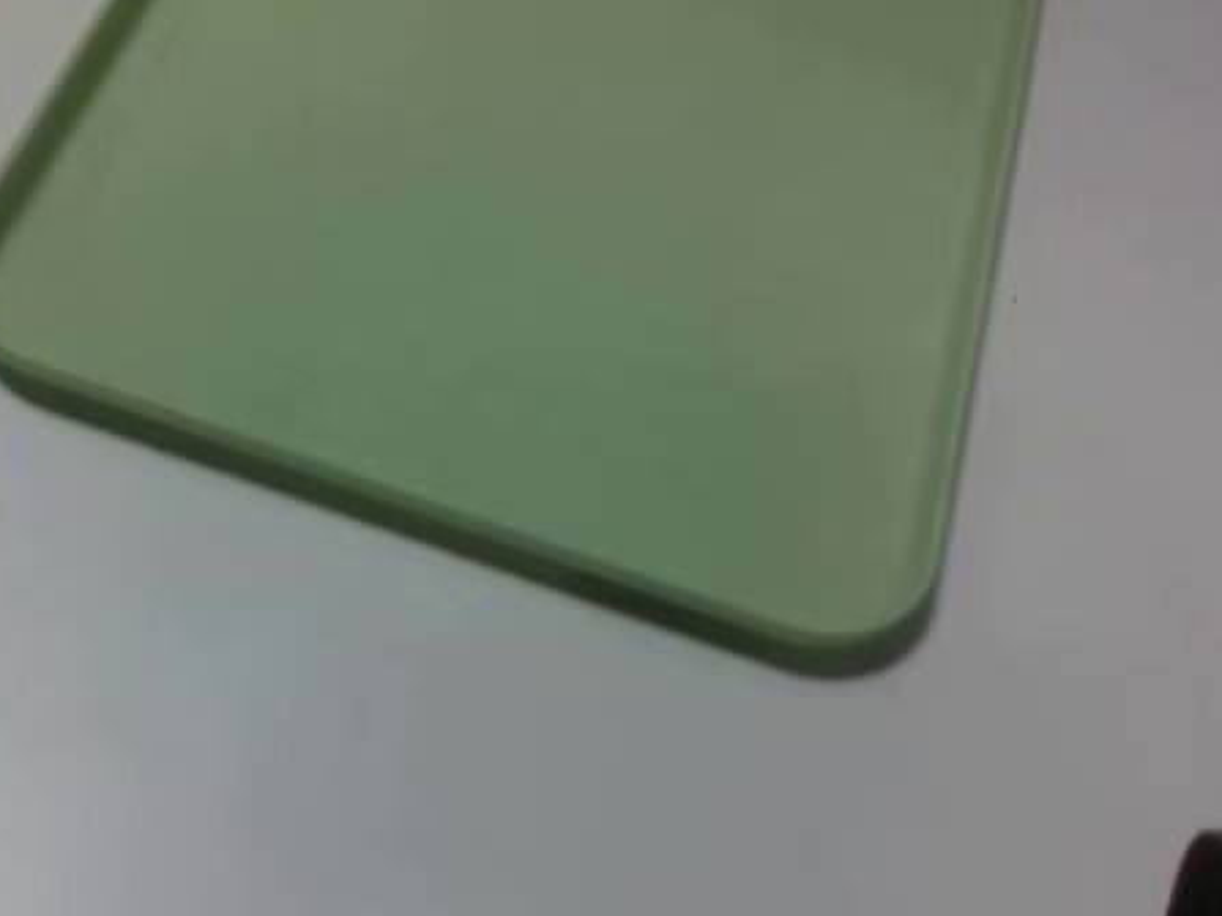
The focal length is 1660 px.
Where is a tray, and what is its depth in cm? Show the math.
Position in the image: (542, 214)
Edge pixels: (33, 128), (988, 302)
Size in pixels = sqrt((988 - 33)^2 + (302 - 128)^2) = 971 px
Physical size: about 26.4 cm
Distance = focal length * physical size / size in pixels = 1660 * 26.4 / 971 = 45.1 cm
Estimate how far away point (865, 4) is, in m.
0.523
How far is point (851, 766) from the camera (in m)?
0.390
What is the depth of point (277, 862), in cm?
36.2
